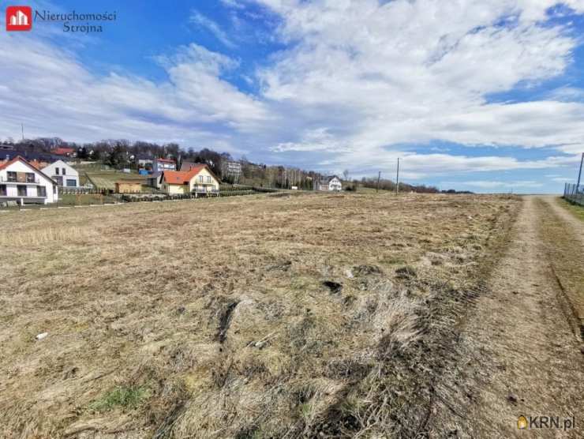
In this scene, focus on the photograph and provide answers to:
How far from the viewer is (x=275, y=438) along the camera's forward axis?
222 centimetres

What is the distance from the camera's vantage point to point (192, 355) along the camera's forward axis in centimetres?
337

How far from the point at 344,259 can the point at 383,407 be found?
5.07 metres

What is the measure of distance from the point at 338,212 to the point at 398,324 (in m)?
16.3

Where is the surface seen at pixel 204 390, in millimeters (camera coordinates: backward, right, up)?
(-2789, -935, -1832)

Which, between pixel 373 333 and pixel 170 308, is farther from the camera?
pixel 170 308

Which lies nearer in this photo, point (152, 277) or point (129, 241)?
point (152, 277)

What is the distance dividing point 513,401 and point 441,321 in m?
1.51

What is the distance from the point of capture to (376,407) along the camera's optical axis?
247cm

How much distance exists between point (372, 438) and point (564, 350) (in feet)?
9.43

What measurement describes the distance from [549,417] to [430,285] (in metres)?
3.15

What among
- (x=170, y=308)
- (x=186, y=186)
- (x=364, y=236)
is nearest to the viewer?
(x=170, y=308)

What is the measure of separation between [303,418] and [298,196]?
3767 centimetres

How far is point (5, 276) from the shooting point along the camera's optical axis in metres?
6.95

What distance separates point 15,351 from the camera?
3611 mm

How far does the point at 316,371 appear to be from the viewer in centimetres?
300

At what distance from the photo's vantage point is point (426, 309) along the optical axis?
435cm

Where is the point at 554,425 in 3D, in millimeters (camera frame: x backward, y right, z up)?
(-2232, 2252, -1771)

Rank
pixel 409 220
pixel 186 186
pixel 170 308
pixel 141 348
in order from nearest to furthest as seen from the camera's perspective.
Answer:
pixel 141 348 → pixel 170 308 → pixel 409 220 → pixel 186 186

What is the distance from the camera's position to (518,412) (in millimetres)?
2330

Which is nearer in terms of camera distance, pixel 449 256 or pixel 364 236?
pixel 449 256

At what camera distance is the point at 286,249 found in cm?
877

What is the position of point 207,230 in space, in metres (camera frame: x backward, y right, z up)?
(-13.58, -4.43, -0.60)
